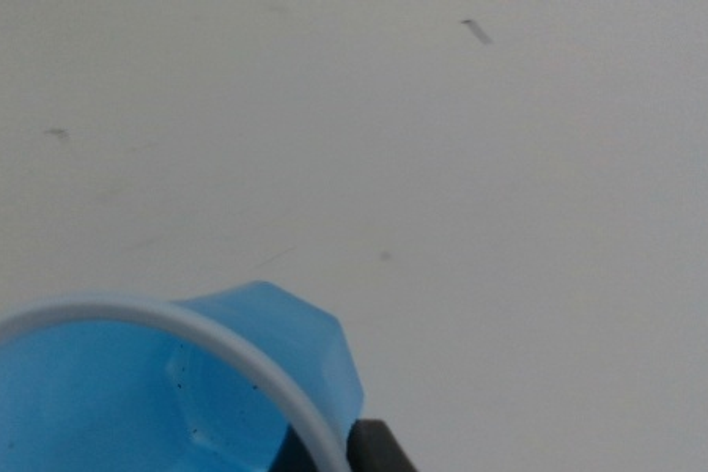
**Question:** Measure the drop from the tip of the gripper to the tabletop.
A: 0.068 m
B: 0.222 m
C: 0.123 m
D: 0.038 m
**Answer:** B

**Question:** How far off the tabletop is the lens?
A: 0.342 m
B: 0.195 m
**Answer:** A

